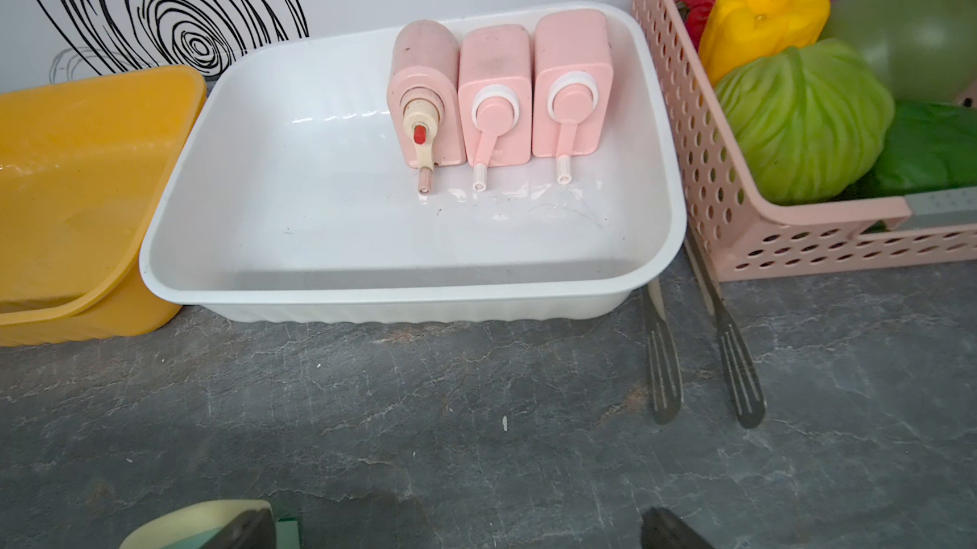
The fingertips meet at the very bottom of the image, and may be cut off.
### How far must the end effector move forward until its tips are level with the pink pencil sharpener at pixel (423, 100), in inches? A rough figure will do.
Around 10 in to go.

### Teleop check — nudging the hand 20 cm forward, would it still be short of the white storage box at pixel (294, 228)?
Yes.

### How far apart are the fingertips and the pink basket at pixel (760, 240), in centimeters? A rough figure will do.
23 cm from the fingertips.

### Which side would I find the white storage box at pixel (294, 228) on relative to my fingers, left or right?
My answer: left.

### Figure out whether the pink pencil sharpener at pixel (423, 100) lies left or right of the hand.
That's left.

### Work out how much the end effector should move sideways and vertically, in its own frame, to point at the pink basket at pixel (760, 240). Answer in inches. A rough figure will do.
It's 7 in right and 1 in up in the gripper's frame.

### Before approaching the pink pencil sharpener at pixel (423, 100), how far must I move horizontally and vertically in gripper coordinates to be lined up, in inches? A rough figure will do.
Go 1 in left and 4 in up.

